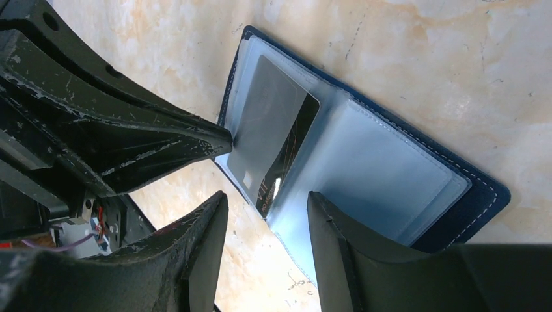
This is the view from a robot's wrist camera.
* **the spot at pixel (412,77) camera range:** 119 mm
* **the spot at pixel (418,13) camera distance:** 115 mm
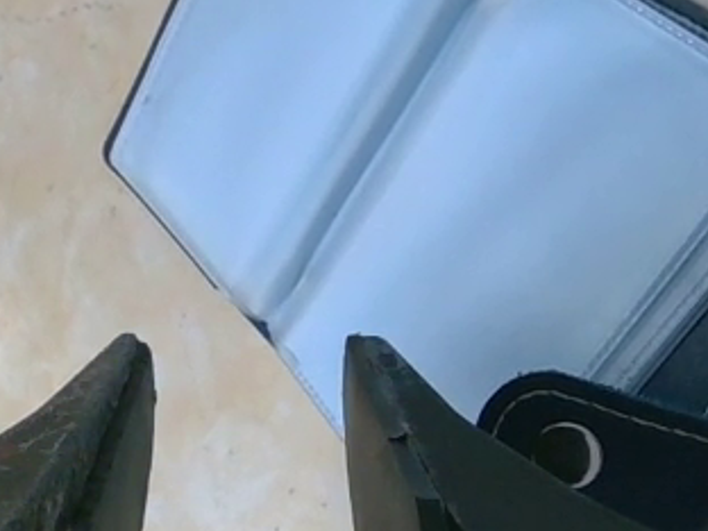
* **the spot at pixel (502,155) camera range:** 175 mm
* **the spot at pixel (5,203) camera distance:** 294 mm
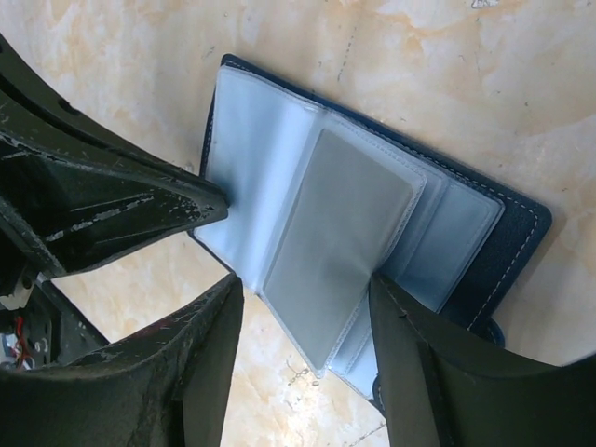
* **the spot at pixel (289,248) camera range:** 184 mm
* **the spot at pixel (388,26) camera distance:** 150 mm
